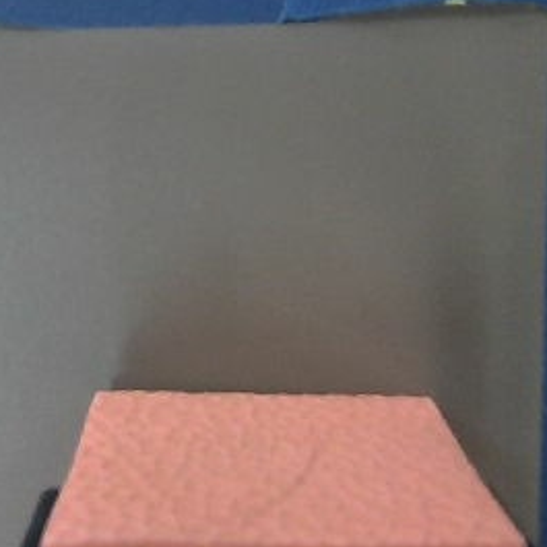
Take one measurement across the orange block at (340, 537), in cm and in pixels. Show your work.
Physical size ≈ 6.0 cm
Endpoints: (44, 537), (521, 537)
Size in pixels = 521 - 44 = 477 px
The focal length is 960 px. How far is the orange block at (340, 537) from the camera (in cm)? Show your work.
Depth = focal length * physical size / size in pixels = 960 * 6.0 / 477 = 12.1 cm
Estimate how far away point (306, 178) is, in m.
0.17
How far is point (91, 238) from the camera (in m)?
0.17
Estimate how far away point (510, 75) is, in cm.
16.5
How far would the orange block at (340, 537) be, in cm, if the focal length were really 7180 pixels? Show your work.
Depth = focal length * physical size / size in pixels = 7180 * 6.0 / 477 = 90.3 cm
